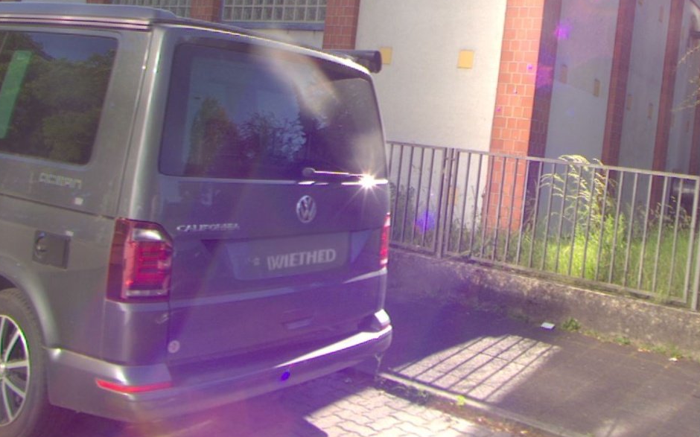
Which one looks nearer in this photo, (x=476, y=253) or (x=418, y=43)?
(x=476, y=253)

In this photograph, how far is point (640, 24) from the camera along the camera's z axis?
433 inches

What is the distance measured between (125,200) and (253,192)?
0.54 m

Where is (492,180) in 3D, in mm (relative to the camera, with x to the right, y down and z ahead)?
(1670, -417, 8453)

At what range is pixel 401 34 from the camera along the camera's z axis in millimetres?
9359

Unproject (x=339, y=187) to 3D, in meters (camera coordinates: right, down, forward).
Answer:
(-0.05, -0.15, 3.77)

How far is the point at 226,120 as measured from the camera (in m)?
3.22

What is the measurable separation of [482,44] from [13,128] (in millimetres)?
6133

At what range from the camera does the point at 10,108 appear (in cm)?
354

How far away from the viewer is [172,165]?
302 cm

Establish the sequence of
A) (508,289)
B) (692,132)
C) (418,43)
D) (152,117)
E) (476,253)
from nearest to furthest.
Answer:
(152,117) < (508,289) < (476,253) < (418,43) < (692,132)

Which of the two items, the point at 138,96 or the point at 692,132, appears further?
the point at 692,132

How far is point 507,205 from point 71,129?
5821mm

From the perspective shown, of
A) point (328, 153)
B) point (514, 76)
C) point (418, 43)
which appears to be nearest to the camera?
point (328, 153)

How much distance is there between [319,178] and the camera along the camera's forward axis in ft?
12.0

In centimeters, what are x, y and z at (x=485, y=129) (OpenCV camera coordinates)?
(162, -101, 863)

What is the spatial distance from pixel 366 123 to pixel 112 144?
4.48ft

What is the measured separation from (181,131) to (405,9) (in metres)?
6.80

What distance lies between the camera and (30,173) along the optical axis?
11.0 ft

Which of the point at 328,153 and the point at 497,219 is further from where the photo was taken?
the point at 497,219

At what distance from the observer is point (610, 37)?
9958mm

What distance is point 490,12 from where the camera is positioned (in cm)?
854

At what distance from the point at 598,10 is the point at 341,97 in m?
6.92
